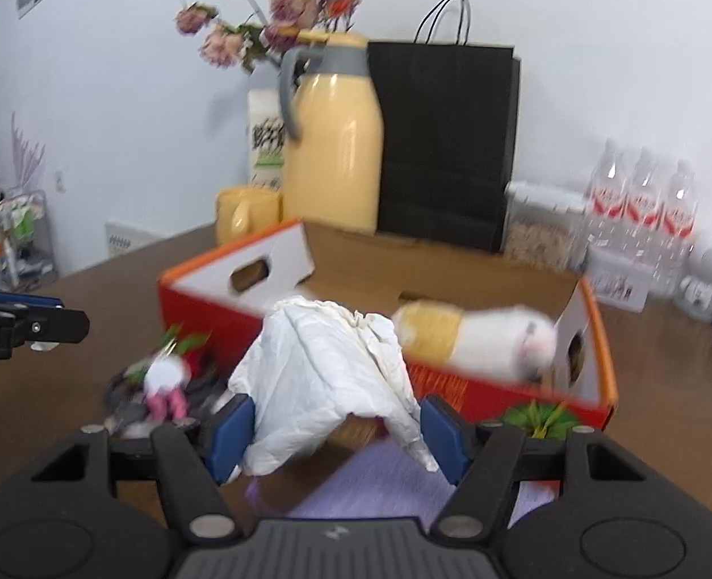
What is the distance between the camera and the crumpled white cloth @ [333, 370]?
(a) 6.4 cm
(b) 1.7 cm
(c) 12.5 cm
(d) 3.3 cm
c
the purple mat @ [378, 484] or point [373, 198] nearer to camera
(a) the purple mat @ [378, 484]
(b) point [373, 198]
a
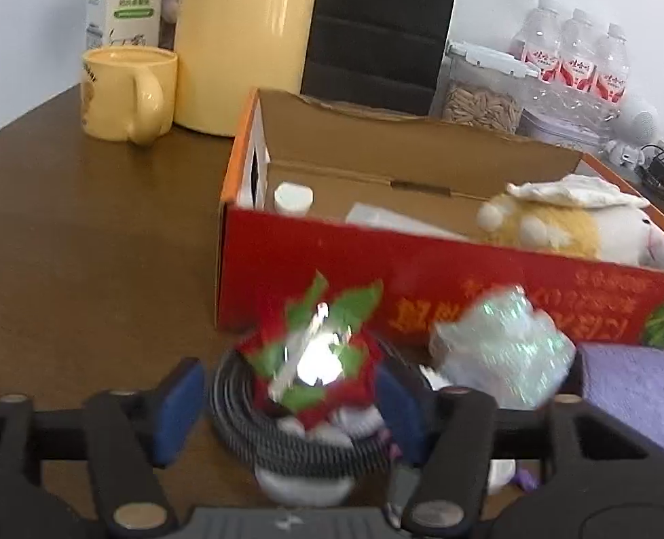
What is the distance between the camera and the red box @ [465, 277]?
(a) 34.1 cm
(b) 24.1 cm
b
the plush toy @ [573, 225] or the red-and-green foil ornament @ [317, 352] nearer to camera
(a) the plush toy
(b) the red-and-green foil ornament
b
